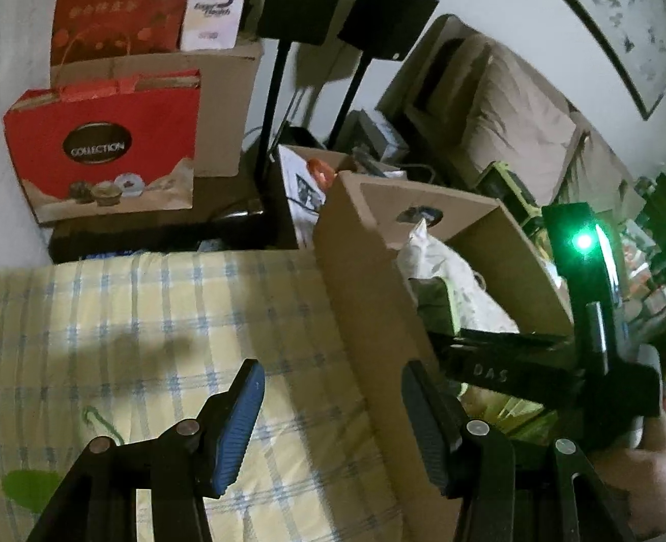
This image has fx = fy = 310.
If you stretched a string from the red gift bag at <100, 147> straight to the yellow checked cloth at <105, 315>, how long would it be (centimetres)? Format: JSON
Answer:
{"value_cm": 30.8}
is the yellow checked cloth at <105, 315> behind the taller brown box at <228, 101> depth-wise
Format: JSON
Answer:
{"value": false}
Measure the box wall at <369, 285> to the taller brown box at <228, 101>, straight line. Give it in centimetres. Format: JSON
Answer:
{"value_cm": 43.5}
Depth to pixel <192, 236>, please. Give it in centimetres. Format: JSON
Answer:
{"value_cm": 53.2}
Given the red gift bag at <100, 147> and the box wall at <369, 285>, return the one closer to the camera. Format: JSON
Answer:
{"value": "box wall"}
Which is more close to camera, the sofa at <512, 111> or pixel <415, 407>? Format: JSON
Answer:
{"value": "pixel <415, 407>"}
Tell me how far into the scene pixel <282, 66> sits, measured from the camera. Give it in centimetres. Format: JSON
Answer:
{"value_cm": 59.7}
